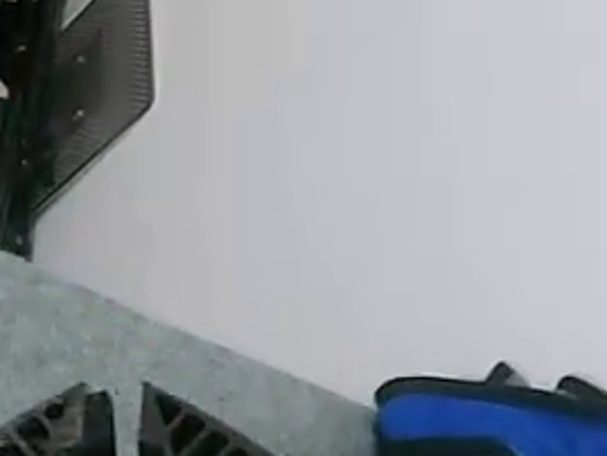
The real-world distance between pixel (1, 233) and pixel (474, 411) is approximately 570 mm.
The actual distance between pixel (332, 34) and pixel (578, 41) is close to 200 mm.
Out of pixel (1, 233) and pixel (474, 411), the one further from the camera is pixel (1, 233).
